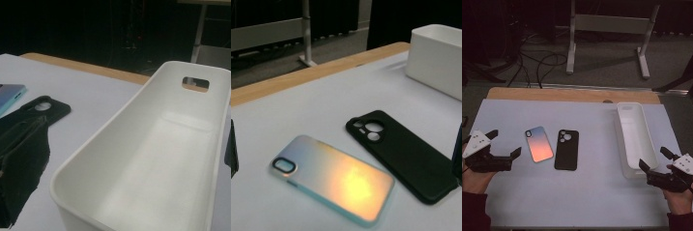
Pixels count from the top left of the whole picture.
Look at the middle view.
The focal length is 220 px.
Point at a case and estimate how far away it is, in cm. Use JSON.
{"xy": [335, 178], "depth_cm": 26.5}
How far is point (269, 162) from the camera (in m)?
0.29
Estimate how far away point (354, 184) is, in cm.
25.6
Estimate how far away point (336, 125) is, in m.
0.35
